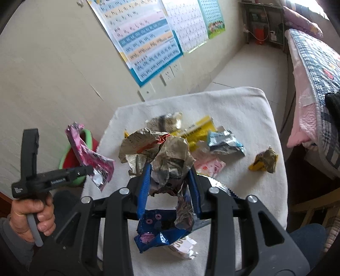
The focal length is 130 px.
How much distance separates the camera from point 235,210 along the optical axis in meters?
0.06

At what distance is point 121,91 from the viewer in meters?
0.60

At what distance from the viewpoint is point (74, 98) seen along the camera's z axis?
439 mm

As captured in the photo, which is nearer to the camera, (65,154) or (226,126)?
(226,126)

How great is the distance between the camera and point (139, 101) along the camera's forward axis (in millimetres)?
696

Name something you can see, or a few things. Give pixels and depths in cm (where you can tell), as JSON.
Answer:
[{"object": "blue wrapper", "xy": [157, 234]}, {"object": "crumpled paper wad", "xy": [170, 157], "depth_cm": 11.3}]

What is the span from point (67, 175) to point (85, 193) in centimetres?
22.8

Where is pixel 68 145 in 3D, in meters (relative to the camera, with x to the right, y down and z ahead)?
(-0.484, 0.060, 0.487)

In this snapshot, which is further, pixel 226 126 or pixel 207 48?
pixel 207 48

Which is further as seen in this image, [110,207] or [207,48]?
[207,48]

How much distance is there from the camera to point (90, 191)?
0.31m

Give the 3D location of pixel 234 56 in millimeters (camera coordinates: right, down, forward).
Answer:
(803, -940, 1259)

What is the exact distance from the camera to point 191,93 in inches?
38.67

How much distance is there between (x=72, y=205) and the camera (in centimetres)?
27.4

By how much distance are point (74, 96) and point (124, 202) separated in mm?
562

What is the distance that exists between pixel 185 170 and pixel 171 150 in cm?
2.2

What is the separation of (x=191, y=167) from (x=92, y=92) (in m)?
0.57

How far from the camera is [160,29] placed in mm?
561
